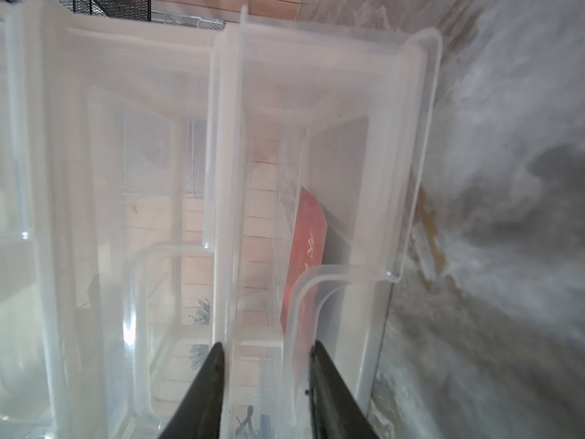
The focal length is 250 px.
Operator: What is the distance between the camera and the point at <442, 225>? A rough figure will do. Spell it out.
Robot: eight centimetres
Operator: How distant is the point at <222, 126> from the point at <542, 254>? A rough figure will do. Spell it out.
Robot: nine centimetres
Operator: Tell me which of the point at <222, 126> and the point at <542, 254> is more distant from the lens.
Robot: the point at <222, 126>
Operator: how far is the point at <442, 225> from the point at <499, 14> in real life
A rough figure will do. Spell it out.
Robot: five centimetres
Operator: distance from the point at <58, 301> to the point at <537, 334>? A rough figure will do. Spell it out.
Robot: fifteen centimetres
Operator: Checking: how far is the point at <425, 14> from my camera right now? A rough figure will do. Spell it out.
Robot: eight centimetres
